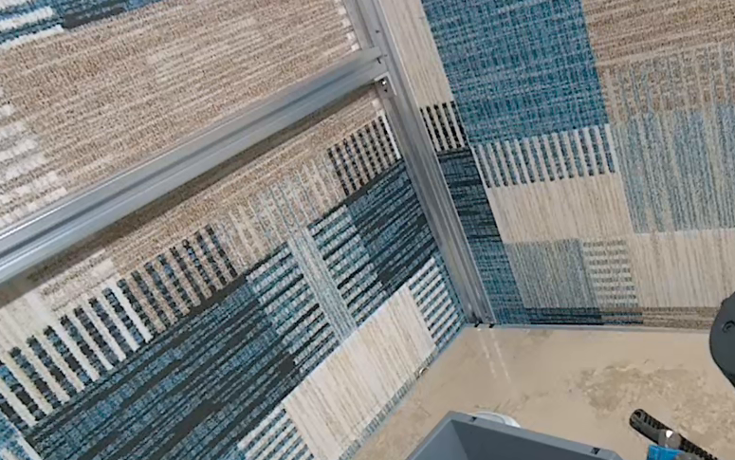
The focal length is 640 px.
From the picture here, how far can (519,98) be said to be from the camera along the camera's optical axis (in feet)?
2.70

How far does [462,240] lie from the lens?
997 millimetres

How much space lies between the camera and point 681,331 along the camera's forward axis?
2.411 feet

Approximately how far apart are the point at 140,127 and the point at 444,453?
40.9 cm

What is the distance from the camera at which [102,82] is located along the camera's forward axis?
2.291 ft

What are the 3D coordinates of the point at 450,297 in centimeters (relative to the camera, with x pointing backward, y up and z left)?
(-100.6, -9.9, -13.0)

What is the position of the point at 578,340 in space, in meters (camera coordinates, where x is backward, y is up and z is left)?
(-0.827, -0.137, -0.283)

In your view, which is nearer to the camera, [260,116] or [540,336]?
[260,116]

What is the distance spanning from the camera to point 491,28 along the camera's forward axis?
808 mm

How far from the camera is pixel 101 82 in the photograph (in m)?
0.70

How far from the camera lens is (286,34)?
2.770ft

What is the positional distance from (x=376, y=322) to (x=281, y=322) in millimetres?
145

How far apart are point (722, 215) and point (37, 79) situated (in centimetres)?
68.2

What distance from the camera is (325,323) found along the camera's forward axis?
0.85 m

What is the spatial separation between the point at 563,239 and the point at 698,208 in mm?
205

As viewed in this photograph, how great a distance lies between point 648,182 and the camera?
748 millimetres

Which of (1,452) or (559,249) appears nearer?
(1,452)

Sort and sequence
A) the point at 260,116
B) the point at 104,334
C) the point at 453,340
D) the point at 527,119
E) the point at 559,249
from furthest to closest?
1. the point at 453,340
2. the point at 559,249
3. the point at 527,119
4. the point at 260,116
5. the point at 104,334

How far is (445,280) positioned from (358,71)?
12.08 inches

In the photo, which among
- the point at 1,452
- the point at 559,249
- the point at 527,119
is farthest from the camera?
the point at 559,249

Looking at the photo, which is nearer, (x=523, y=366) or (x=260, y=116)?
(x=260, y=116)

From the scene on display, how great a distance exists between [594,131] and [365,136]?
0.31 m

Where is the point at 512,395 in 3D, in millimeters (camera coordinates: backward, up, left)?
(-786, -197, -182)
